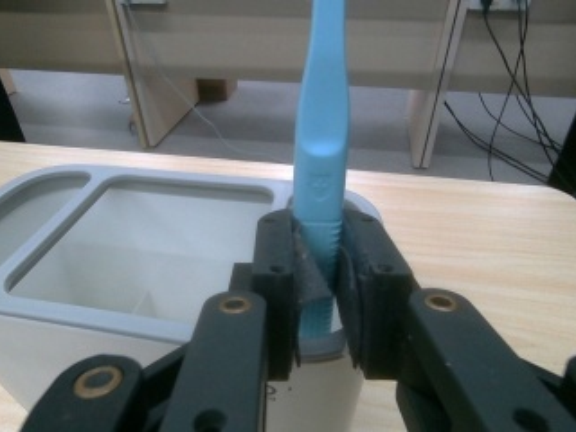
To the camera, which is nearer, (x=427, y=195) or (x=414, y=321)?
(x=414, y=321)

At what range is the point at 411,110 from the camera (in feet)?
5.768

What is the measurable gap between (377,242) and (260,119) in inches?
78.14

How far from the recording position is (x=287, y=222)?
0.094 m

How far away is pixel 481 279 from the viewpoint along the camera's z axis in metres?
0.262

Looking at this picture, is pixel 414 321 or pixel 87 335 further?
pixel 87 335

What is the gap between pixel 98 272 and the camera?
0.586 ft

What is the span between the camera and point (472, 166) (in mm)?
1601

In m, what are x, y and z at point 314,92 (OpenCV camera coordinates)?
(0.006, -0.028, 0.088)

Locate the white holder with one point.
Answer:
[6, 261]

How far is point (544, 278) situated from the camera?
26.4 cm

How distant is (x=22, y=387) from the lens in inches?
5.42

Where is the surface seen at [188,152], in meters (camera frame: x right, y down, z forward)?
(-0.449, -0.287, 1.746)

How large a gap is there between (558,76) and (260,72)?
0.996m

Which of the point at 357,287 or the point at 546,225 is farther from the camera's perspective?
the point at 546,225

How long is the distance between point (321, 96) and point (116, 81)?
2743 millimetres

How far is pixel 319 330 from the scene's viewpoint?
0.098 metres

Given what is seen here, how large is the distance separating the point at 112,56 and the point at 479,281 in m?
1.646
